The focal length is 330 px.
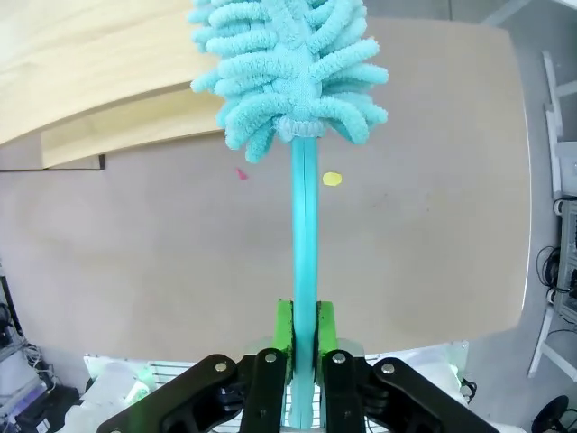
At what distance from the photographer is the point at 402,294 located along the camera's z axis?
513 millimetres

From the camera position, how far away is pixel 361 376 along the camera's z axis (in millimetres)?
102

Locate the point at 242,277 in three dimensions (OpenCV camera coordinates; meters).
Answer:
(-0.066, 0.089, 0.563)

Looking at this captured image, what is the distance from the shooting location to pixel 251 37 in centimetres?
11.0

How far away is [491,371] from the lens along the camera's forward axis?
587 mm

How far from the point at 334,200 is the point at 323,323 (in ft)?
1.30

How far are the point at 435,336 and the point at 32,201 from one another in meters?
0.91

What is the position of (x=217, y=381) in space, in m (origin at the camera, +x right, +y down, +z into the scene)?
(-0.020, 0.048, 0.093)

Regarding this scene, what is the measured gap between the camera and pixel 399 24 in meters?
0.44

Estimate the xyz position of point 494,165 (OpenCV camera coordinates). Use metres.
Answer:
(0.344, -0.097, 0.449)

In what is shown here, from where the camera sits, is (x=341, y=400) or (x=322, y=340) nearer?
(x=341, y=400)

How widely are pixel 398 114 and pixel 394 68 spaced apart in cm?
7.6

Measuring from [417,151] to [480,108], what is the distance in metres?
0.13

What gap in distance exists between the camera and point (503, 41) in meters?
0.41

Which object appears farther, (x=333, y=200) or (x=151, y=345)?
(x=151, y=345)

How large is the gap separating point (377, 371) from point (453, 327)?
19.79 inches

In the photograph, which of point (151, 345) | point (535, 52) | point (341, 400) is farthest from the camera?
point (151, 345)

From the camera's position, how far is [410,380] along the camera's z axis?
9.4 centimetres

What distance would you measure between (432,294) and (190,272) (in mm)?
425

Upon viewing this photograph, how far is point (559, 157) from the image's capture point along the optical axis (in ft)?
1.37

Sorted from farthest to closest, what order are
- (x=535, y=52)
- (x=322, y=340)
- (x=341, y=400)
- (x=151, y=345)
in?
(x=151, y=345), (x=535, y=52), (x=322, y=340), (x=341, y=400)

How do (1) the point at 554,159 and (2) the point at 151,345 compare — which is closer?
(1) the point at 554,159

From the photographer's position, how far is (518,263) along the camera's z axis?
464 millimetres
